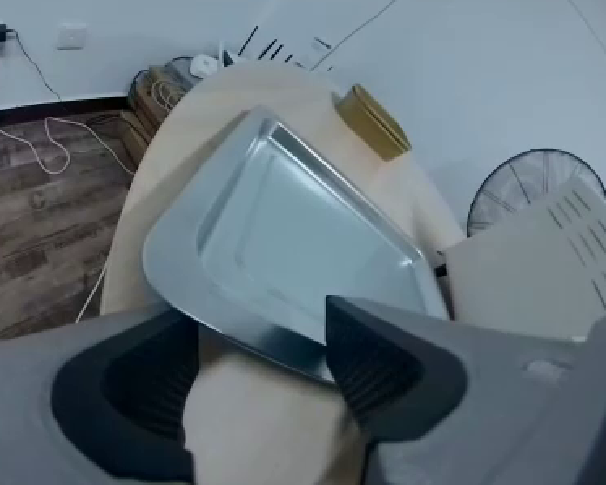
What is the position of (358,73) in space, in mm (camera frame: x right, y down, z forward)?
(404, -1078, 1352)

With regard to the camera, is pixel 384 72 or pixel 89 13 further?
pixel 384 72

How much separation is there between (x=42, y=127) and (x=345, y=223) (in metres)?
1.139

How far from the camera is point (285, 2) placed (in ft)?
2.586

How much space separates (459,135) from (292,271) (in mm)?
1717

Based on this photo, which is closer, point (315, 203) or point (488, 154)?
point (315, 203)

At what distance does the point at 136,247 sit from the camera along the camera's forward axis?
0.109 metres

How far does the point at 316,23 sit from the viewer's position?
1.021 meters

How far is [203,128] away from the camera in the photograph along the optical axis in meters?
0.170

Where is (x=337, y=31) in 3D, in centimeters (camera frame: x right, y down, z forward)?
(26.8, -129.5, 117.7)

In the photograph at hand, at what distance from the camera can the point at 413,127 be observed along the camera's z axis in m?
1.436

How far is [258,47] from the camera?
981 mm

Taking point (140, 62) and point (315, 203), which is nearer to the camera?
point (315, 203)

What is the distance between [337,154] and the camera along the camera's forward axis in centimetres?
32.8

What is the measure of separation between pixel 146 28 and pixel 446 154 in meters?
1.782

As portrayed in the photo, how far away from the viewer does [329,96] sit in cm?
43.8

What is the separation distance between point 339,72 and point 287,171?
63.87 inches

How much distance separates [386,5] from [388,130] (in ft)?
4.842

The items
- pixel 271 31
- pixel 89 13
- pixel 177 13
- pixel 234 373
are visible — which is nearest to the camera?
pixel 234 373

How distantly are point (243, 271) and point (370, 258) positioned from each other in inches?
4.70

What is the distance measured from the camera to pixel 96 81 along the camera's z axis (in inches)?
23.56

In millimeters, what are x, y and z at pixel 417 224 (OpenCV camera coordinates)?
(209, -26, 438)

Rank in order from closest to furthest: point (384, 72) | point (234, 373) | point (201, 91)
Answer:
point (234, 373) → point (201, 91) → point (384, 72)
